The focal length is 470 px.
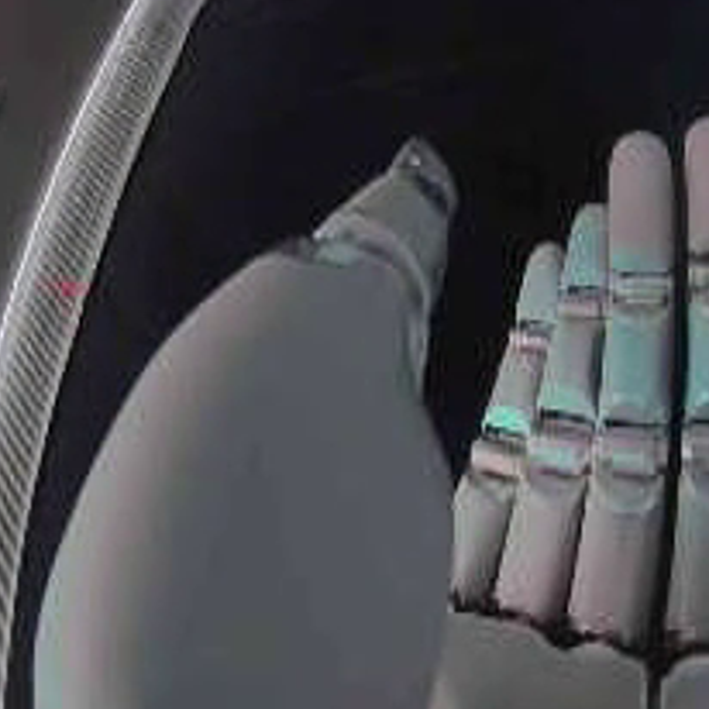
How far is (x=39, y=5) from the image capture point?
105.1 cm

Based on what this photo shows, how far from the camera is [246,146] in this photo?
3.567 feet

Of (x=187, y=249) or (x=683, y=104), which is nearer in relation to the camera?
(x=683, y=104)

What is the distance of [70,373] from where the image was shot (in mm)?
1243

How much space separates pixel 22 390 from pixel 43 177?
1.673 feet

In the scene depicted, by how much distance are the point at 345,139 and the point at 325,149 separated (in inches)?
1.95

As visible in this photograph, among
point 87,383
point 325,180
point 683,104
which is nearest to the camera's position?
point 683,104

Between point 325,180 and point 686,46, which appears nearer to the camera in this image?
point 686,46

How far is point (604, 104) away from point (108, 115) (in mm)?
1421

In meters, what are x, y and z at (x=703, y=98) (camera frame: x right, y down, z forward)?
(0.540, -0.322, 0.551)

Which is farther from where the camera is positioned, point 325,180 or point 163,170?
point 163,170

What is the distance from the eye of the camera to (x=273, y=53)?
1.16 meters

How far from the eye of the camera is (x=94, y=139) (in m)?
1.30

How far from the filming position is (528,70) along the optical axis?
738 mm

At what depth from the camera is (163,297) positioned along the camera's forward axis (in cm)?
108.6

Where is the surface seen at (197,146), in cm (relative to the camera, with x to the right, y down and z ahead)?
(-44.1, -45.9, 120.8)

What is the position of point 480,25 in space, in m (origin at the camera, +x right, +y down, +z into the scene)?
(0.245, -0.531, 0.820)

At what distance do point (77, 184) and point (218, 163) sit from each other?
21.14 inches

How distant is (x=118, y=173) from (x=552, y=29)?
1.29m

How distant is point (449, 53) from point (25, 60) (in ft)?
3.91

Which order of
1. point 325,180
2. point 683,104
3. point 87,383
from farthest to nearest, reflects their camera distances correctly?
point 87,383
point 325,180
point 683,104

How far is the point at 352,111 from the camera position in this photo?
93.0 centimetres

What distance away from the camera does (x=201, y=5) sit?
1.54 meters
